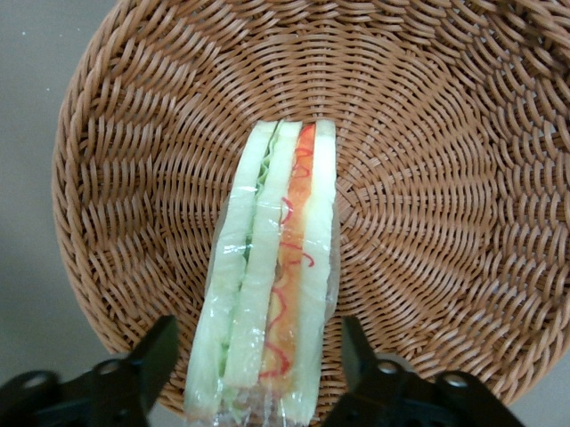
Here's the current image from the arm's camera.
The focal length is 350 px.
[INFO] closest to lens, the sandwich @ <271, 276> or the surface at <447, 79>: The sandwich @ <271, 276>.
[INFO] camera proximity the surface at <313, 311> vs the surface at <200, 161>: The surface at <313, 311>.
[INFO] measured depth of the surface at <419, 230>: 21.8 cm.
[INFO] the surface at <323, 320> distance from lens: 13.9 cm.
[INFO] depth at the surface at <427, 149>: 20.9 cm.
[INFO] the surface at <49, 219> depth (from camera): 24.2 cm.
